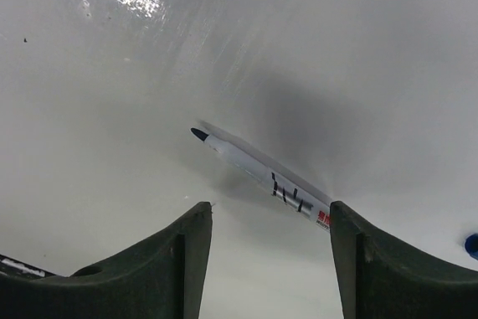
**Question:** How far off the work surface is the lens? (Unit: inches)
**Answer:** 4.5 in

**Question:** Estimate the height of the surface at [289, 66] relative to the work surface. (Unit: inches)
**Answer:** 0.0 in

